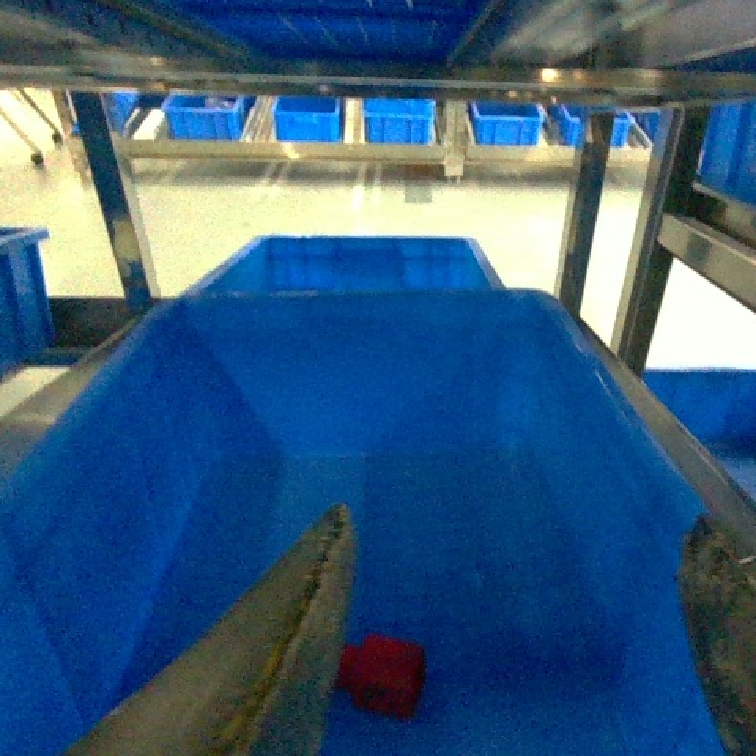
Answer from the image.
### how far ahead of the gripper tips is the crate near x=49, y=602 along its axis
~13.4cm

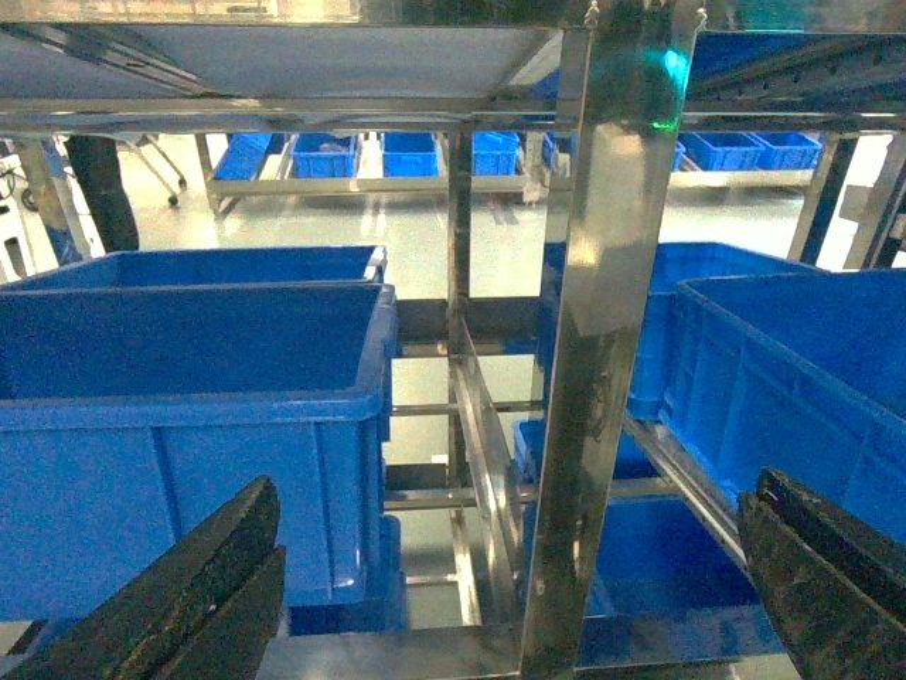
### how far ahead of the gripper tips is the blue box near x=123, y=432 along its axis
~20.6cm

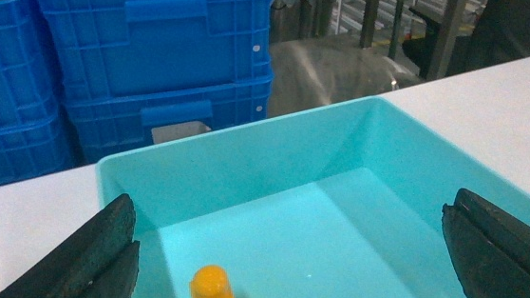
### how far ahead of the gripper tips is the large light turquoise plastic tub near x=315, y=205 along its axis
~24.8cm

